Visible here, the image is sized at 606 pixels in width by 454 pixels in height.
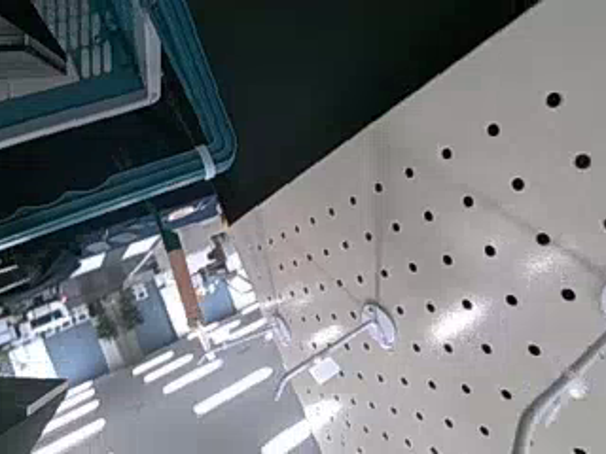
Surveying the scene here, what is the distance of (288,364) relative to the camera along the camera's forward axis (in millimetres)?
486

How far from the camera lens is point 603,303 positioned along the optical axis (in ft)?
0.628

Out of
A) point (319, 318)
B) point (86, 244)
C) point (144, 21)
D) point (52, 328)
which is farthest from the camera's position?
point (52, 328)

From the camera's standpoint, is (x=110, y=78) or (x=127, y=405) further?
(x=127, y=405)

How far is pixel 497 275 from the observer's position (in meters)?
0.231

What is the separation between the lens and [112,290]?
5.391 meters

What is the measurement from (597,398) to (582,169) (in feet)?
0.372

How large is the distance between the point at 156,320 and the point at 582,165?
18.303 ft

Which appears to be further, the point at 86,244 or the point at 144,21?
the point at 86,244

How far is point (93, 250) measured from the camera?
5.127 feet

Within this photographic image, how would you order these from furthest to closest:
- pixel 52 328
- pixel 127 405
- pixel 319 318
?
pixel 52 328, pixel 127 405, pixel 319 318

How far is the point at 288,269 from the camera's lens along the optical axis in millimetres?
414

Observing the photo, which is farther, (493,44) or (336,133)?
(336,133)

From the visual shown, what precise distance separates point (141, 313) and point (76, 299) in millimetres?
865

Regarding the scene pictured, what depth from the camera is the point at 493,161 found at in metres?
0.213

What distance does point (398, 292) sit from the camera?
29.7cm

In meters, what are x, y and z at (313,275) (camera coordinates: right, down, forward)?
(0.009, 0.045, 0.380)

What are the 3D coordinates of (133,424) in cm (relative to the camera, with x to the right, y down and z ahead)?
(-163.7, 191.9, 379.9)

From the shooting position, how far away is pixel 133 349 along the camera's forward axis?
192.68 inches

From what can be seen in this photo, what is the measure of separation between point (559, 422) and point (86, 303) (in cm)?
584.5

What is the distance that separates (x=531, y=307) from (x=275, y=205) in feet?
0.768

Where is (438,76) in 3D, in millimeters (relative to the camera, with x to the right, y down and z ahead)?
(70, -79, 221)

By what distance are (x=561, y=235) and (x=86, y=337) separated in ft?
18.470
